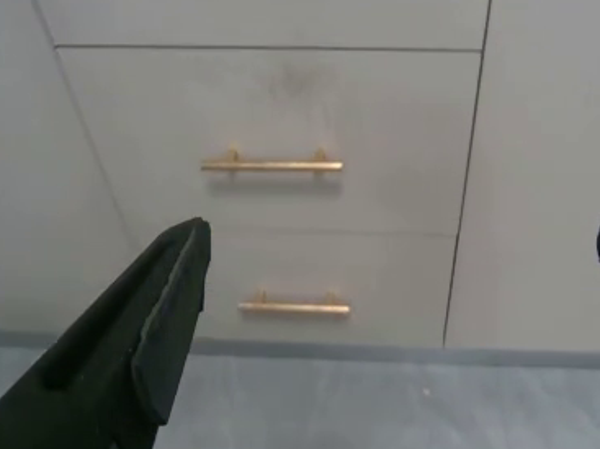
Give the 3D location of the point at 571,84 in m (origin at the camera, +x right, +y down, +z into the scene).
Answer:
(0.251, -0.131, 0.471)

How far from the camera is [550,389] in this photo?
795 millimetres

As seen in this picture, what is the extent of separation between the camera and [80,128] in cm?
59.0

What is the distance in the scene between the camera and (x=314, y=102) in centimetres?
52.4

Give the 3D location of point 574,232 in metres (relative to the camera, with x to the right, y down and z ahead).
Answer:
(0.318, 0.009, 0.586)

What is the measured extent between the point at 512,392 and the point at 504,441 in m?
0.085

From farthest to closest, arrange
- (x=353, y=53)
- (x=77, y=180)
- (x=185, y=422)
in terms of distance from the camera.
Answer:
1. (x=185, y=422)
2. (x=77, y=180)
3. (x=353, y=53)

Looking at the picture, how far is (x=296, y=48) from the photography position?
19.39 inches

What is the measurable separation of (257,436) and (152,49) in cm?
56.2

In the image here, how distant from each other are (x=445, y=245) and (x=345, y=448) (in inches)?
13.84

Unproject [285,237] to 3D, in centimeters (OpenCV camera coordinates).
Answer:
(-1.6, 1.6, 64.7)

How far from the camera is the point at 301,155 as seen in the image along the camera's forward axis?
1.862 ft

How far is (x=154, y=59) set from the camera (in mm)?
521

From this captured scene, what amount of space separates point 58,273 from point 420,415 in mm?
554

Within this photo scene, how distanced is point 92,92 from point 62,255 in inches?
10.55

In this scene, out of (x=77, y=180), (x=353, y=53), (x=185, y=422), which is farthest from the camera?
(x=185, y=422)

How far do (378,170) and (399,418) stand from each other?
42.2cm

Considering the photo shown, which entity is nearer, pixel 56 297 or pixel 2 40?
pixel 2 40

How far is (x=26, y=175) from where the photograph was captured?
64.7cm

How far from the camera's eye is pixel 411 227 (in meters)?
0.610

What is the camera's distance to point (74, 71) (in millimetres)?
543

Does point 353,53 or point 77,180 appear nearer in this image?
point 353,53
